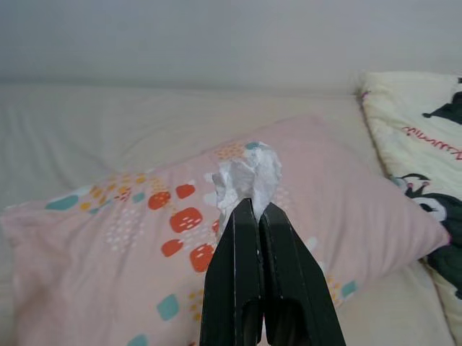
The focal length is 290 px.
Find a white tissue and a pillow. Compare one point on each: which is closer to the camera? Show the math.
White tissue: pixel (253, 176), depth ≈ 10.9 cm
Pillow: pixel (112, 254), depth ≈ 38.5 cm
Compare the depths: 10.9 < 38.5
Closer to the camera: white tissue
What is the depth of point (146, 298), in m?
0.360
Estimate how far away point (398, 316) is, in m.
0.462
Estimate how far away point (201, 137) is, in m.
0.785
